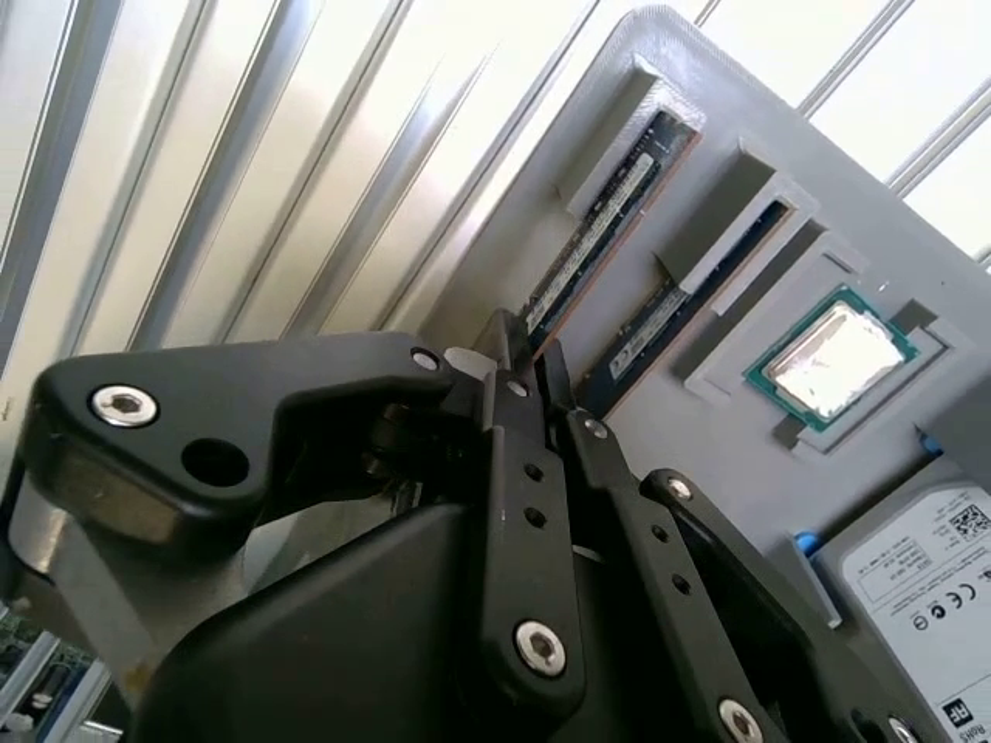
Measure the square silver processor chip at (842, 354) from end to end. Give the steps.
Real size ≈ 3.3 cm
Edges: (790, 400), (880, 322)
Size in the image = √((880 − 790)² + (400 − 322)²) = 119 px
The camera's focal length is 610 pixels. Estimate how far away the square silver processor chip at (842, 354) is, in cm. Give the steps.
Depth = focal length × real size ÷ size in the image = 610 × 3.3 ÷ 119 = 16.9 cm
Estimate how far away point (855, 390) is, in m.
0.184
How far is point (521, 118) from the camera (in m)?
0.161
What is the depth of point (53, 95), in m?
0.159
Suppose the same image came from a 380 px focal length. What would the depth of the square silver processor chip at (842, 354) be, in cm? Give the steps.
Depth = focal length × real size ÷ size in the image = 380 × 3.3 ÷ 119 = 10.5 cm
